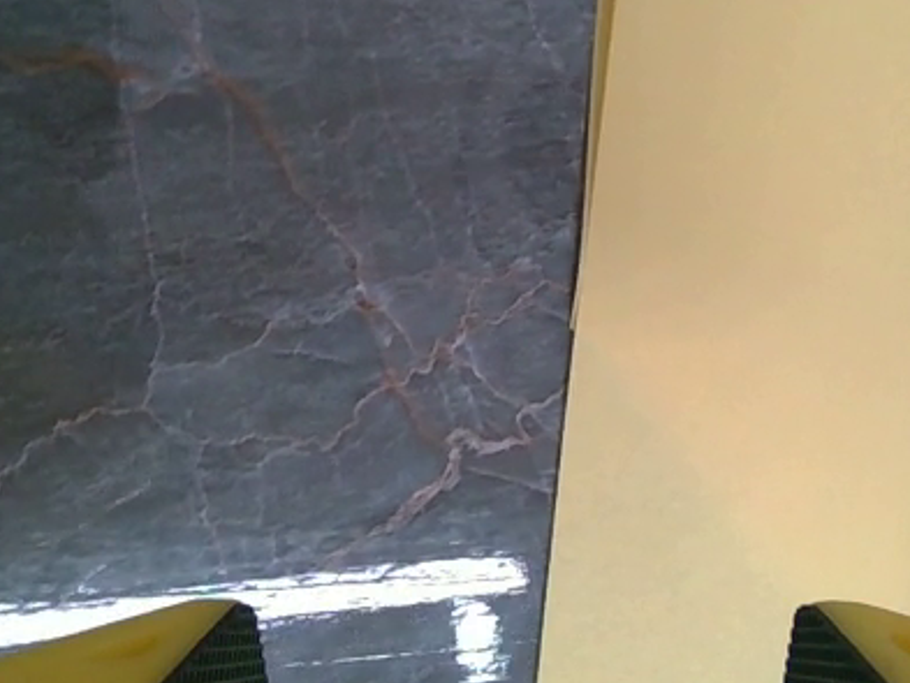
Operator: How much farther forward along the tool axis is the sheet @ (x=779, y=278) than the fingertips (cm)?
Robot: 8.3 centimeters.
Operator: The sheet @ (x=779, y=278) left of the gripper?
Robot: no
